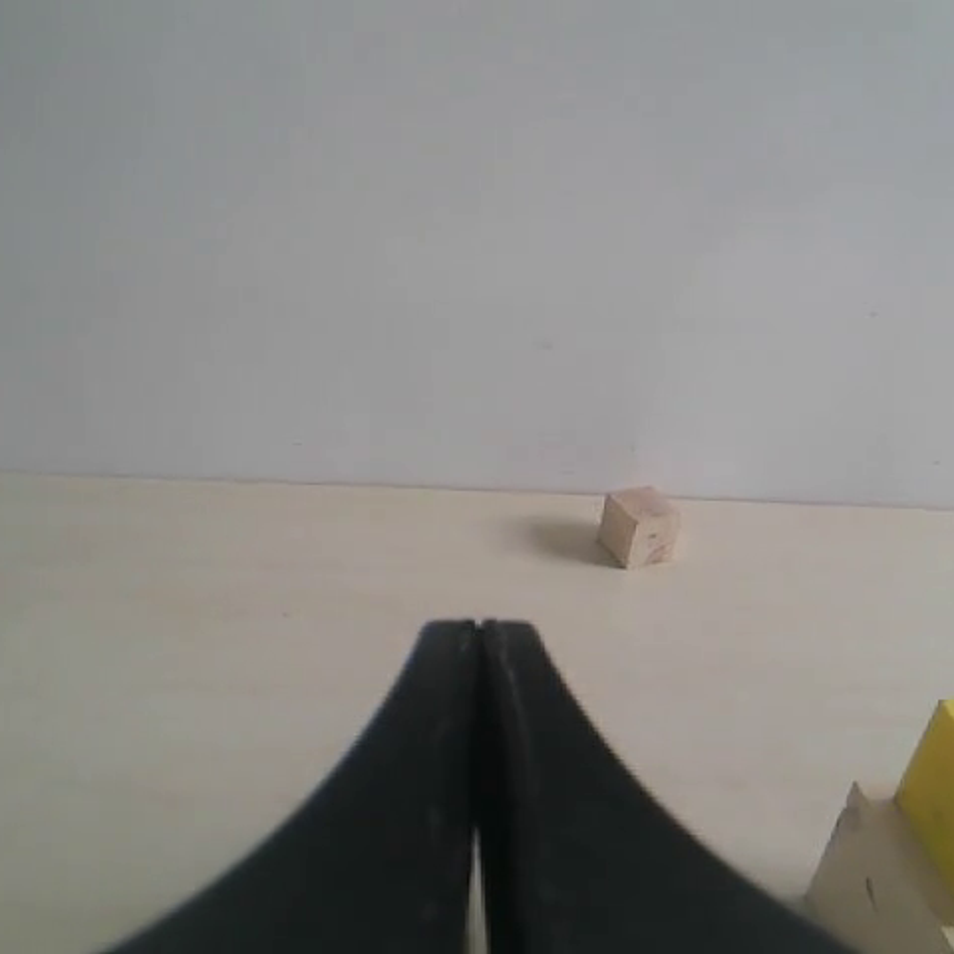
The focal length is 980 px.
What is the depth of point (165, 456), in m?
0.714
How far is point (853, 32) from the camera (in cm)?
60.8
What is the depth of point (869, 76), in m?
0.622
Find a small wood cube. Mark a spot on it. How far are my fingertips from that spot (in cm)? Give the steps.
Where the fingertips would meet: pixel (490, 693), depth ≈ 12.0 cm
Small wood cube: pixel (636, 521), depth ≈ 66.8 cm
Forward = object depth - fingertip depth = 66.8 - 12.0 = 54.8 cm
Right of the fingertips ≈ 10.8 cm
Down from the fingertips ≈ 2.9 cm
Distance = √(forward² + right² + down²) = √(54.8² + 10.8² + 2.9²) = 55.9 cm
